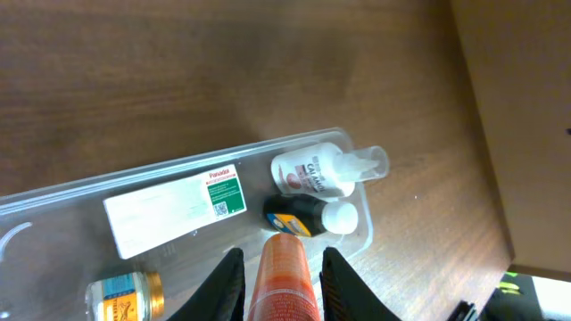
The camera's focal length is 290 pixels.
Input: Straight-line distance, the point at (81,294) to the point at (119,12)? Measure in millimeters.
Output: 264 millimeters
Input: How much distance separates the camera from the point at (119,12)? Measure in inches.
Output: 11.3 inches
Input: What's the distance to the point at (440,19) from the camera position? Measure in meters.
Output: 0.743 meters
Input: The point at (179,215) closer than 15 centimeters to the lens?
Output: no
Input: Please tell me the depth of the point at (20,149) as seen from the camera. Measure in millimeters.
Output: 229 millimeters
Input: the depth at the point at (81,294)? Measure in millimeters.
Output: 239 millimeters
